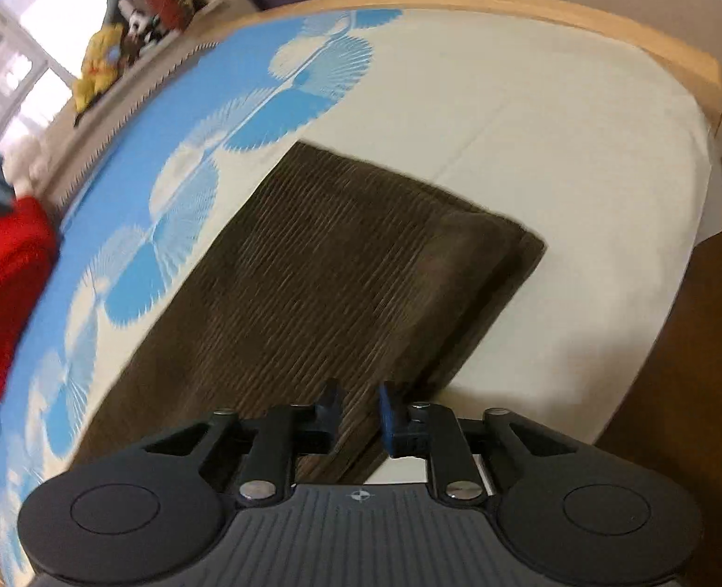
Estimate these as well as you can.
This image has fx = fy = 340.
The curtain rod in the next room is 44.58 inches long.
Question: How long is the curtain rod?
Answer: The curtain rod is 44.58 inches long.

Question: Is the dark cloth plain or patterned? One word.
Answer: Plain

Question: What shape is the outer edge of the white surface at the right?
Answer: Curved and rounded

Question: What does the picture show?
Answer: A black gripper is over a white and blue surface with a folded dark brown garment lying on it, and there are some stuffed toys in the background.

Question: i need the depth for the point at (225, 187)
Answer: 0.395 m

